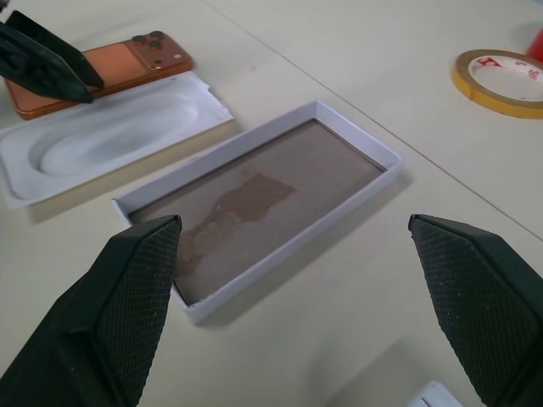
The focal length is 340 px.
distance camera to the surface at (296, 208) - 242 mm
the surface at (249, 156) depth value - 275 mm
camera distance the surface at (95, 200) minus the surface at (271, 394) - 82 mm
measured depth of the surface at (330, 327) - 187 mm
